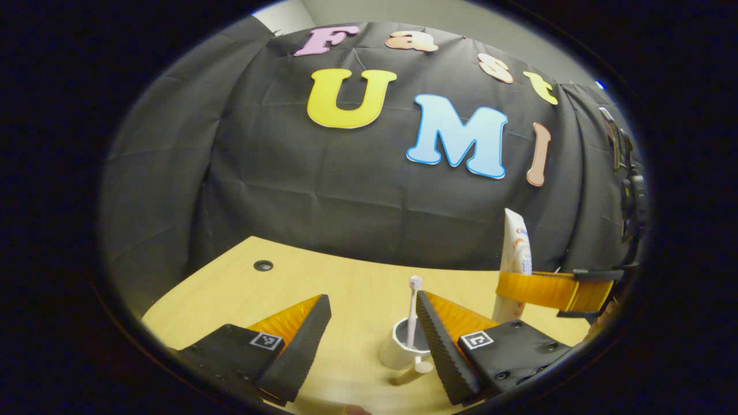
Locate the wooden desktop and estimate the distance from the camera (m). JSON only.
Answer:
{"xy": [346, 288], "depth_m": 0.417}

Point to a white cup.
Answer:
(398,350)

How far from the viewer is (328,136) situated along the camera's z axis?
0.642 meters

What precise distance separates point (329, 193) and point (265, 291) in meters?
0.451

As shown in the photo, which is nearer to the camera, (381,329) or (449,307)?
(449,307)

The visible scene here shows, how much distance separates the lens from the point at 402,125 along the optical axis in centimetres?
62.0

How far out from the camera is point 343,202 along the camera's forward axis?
2.215 feet

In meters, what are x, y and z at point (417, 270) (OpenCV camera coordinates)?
(0.155, 0.224, 0.545)

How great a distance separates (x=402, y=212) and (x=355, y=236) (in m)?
0.205

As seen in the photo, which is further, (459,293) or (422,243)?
(422,243)

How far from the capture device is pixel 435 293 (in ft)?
1.409

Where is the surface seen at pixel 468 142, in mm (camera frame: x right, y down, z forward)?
(389, -301, 599)

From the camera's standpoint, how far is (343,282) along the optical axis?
437 mm

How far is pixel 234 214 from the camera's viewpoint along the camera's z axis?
67.1 centimetres

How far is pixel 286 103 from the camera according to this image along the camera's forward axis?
2.007ft

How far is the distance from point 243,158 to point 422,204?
30.95 inches

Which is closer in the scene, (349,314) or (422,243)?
(349,314)

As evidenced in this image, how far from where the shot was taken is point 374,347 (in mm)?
245

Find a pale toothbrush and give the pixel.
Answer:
(411, 311)

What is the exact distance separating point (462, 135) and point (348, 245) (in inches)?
26.54
